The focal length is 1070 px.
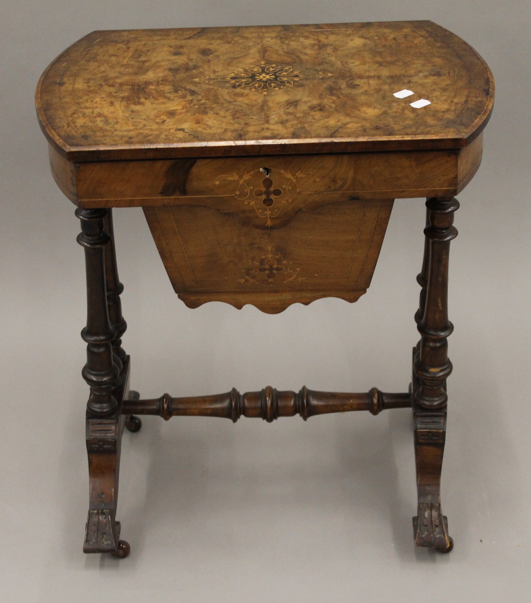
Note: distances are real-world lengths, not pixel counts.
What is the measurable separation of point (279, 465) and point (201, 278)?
2.36 feet

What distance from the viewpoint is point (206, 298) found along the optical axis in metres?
3.20

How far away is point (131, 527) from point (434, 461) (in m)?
0.94

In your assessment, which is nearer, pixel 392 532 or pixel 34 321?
pixel 392 532

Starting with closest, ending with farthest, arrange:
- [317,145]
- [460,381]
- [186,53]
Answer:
[317,145] → [186,53] → [460,381]

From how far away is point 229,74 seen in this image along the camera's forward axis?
9.62 feet

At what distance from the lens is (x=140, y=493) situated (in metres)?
3.38

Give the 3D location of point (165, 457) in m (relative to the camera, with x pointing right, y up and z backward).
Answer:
(-0.33, -0.51, -3.52)

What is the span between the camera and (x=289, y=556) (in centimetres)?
314

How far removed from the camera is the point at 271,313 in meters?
3.19

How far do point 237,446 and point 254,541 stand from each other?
0.44 metres

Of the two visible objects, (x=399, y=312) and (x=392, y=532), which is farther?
(x=399, y=312)

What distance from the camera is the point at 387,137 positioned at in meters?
2.58

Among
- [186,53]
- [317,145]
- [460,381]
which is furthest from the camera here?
[460,381]

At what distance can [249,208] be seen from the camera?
8.89 feet

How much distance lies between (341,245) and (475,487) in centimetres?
90

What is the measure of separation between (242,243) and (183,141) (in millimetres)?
522

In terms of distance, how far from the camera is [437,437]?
3.15m

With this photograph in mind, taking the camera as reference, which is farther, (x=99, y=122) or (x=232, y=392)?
(x=232, y=392)

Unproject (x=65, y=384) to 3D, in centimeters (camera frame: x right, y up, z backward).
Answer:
(-70, -29, -377)

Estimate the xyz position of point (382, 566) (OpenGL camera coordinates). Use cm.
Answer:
(34, -76, -309)

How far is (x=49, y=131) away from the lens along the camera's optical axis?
265 centimetres

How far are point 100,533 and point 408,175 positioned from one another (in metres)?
1.36
